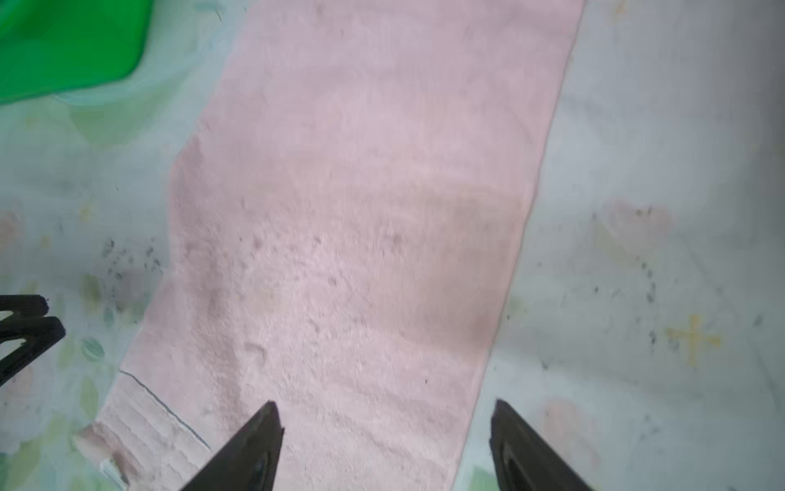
The green basket near 63,42 would vanish from the frame earliest under a pan in which direction, right or left?
A: left
B: right
B: right

Suppose the planner flips the frame vertically. Which side, right or left, holds the green basket near 63,42?
A: right
B: left
B: left

